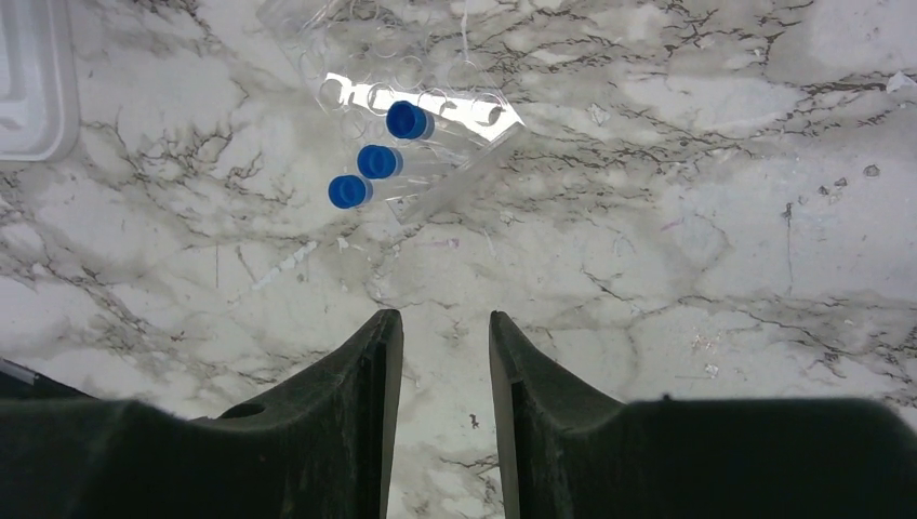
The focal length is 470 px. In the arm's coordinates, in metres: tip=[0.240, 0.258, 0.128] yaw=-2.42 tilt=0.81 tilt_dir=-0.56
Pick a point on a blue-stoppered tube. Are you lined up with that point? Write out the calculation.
Blue-stoppered tube: at (383, 162)
Spot straight below the gripper: (512, 274)
Error right in the image ~ -0.032 m
Error up in the image ~ 0.054 m
Image right, in the arm's axes = (cos(yaw), sin(yaw)) = (cos(-2.42), sin(-2.42)) = (-0.751, -0.661)
Image up, in the arm's axes = (-sin(yaw), cos(yaw)) = (0.661, -0.751)
Move = error right * image right + error up * image up = -0.032 * (-0.751, -0.661) + 0.054 * (0.661, -0.751) = (0.060, -0.019) m
Goal = tip + move = (0.240, 0.258) + (0.060, -0.019) = (0.300, 0.239) m
Distance to move = sqrt(0.060**2 + (-0.019)**2) = 0.063 m
Lined up (within 0.02 m)? 0.063 >= 0.02, so no
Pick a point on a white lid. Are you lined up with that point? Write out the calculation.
White lid: at (39, 108)
Spot straight below the gripper: (512, 274)
Error right in the image ~ -0.319 m
Error up in the image ~ 0.107 m
Image right, in the arm's axes = (cos(yaw), sin(yaw)) = (cos(-2.42), sin(-2.42)) = (-0.751, -0.661)
Image up, in the arm's axes = (-sin(yaw), cos(yaw)) = (0.661, -0.751)
Move = error right * image right + error up * image up = -0.319 * (-0.751, -0.661) + 0.107 * (0.661, -0.751) = (0.310, 0.131) m
Goal = tip + move = (0.240, 0.258) + (0.310, 0.131) = (0.550, 0.389) m
Distance to move = sqrt(0.310**2 + 0.131**2) = 0.337 m
Lined up (within 0.02 m)? 0.337 >= 0.02, so no
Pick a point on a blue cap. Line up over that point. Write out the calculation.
Blue cap: at (348, 188)
Spot straight below the gripper: (512, 274)
Error right in the image ~ -0.047 m
Error up in the image ~ 0.044 m
Image right, in the arm's axes = (cos(yaw), sin(yaw)) = (cos(-2.42), sin(-2.42)) = (-0.751, -0.661)
Image up, in the arm's axes = (-sin(yaw), cos(yaw)) = (0.661, -0.751)
Move = error right * image right + error up * image up = -0.047 * (-0.751, -0.661) + 0.044 * (0.661, -0.751) = (0.064, -0.002) m
Goal = tip + move = (0.240, 0.258) + (0.064, -0.002) = (0.304, 0.256) m
Distance to move = sqrt(0.064**2 + (-0.002)**2) = 0.064 m
Already lined up (within 0.02 m)? 0.064 >= 0.02, so no
